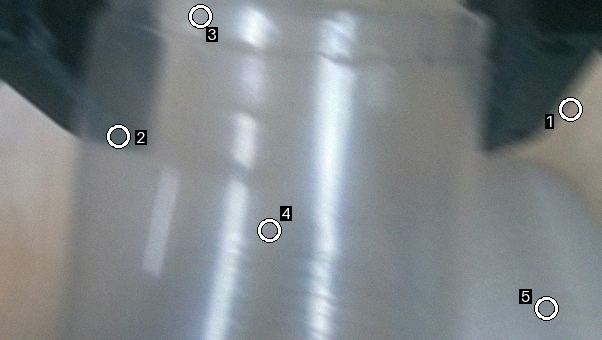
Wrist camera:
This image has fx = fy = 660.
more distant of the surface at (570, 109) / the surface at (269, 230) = the surface at (570, 109)
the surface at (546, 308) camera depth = 16 centimeters
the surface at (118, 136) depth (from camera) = 8 centimeters
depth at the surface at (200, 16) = 8 centimeters
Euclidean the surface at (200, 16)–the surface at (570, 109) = 17 centimeters
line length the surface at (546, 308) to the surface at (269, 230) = 11 centimeters
